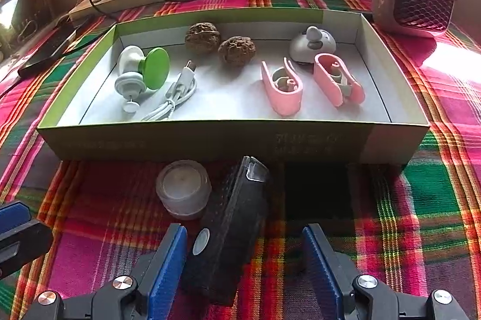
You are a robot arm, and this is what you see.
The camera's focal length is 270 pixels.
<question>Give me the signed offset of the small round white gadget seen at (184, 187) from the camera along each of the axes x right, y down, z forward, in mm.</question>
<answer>(-28, 12, 127)</answer>
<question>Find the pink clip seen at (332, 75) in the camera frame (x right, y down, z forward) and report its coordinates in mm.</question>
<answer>(65, -63, 179)</answer>
